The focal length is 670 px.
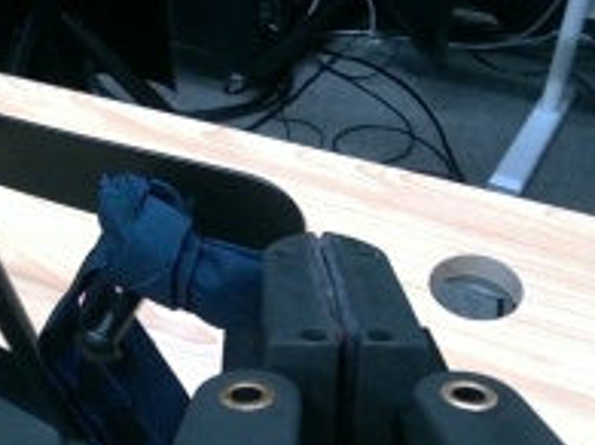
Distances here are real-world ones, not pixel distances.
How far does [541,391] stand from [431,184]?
0.16 meters

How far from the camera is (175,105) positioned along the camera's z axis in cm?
162.2

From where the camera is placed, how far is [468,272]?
0.39 m

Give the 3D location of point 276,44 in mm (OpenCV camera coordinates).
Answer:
(-55, -438, 1671)

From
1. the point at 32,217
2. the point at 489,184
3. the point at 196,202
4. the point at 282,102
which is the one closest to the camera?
the point at 196,202

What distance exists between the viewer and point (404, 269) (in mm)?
377

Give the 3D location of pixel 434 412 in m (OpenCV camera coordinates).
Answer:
(0.014, 0.020, 0.070)

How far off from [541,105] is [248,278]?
5.279ft

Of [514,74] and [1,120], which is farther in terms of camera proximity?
[514,74]

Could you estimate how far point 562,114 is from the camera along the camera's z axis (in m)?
1.58

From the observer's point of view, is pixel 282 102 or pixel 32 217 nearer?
pixel 32 217

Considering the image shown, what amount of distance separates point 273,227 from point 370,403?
0.06 meters

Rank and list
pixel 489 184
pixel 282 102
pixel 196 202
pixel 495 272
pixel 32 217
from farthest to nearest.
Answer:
pixel 282 102, pixel 489 184, pixel 32 217, pixel 495 272, pixel 196 202

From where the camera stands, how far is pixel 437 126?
5.270 ft

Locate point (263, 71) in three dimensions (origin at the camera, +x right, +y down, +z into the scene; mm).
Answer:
(-83, -362, 1627)

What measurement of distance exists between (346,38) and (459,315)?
1679 millimetres

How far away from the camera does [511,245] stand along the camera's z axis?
389 mm

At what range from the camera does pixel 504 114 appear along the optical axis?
1.64 meters

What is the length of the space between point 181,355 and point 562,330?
0.639 ft

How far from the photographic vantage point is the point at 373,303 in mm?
90

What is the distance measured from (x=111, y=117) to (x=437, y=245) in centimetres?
27.2

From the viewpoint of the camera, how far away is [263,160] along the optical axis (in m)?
0.46

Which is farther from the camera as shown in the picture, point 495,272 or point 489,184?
point 489,184
